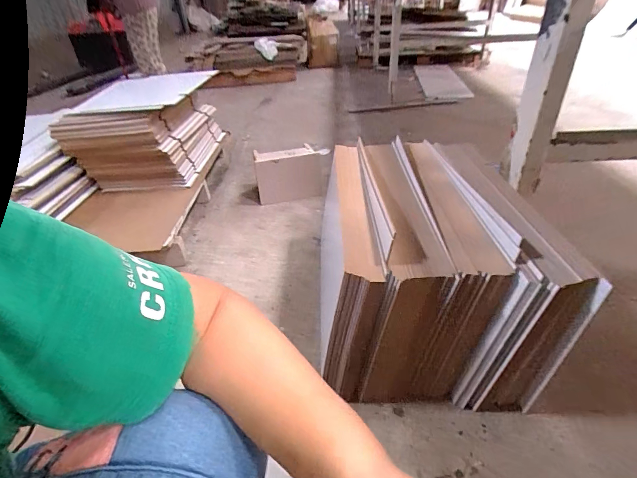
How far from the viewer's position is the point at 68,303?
0.596ft

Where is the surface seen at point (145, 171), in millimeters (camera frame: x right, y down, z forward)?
(-655, -257, 1347)

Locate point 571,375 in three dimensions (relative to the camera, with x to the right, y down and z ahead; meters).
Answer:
(0.713, 0.383, 0.999)

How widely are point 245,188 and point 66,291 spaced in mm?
1499

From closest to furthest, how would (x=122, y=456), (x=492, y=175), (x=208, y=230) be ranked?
(x=122, y=456)
(x=492, y=175)
(x=208, y=230)

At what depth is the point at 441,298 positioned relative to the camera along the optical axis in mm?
595

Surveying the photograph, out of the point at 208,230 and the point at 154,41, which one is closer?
the point at 208,230

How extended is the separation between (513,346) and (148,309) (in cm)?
60.2

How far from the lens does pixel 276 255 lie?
1.167 m

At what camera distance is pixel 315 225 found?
1.355 meters

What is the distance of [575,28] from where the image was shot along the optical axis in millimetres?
551

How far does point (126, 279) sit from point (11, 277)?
0.062m

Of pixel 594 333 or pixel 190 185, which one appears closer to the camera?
pixel 594 333

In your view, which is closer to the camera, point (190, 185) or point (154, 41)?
point (190, 185)

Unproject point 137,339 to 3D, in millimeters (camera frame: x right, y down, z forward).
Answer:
(-109, 60, 213)

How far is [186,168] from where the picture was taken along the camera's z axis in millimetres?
1436

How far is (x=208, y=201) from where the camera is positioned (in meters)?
1.510

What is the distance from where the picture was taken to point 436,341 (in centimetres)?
66.6

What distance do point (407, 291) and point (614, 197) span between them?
119.3cm

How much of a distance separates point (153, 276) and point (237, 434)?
0.415 feet

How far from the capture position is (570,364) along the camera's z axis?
101.0cm

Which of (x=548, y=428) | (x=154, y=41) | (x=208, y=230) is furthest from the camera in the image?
(x=154, y=41)

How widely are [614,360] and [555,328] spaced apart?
1.961ft
